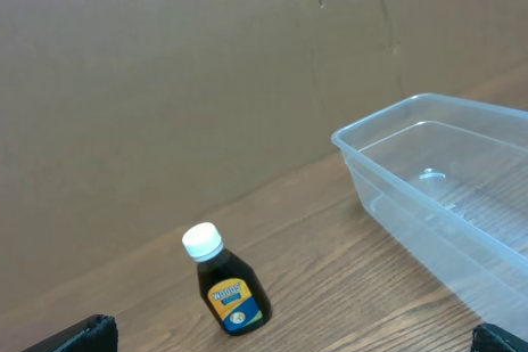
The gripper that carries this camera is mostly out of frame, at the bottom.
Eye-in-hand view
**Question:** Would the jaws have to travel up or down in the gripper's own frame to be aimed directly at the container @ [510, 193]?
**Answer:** down

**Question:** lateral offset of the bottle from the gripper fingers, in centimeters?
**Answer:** 5.1 centimeters left

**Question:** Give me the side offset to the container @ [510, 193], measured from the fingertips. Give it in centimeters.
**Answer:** 21.8 centimeters right

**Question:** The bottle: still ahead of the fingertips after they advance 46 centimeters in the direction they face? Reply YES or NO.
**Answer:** NO

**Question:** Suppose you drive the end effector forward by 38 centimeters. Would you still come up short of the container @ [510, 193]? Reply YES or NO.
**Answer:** NO

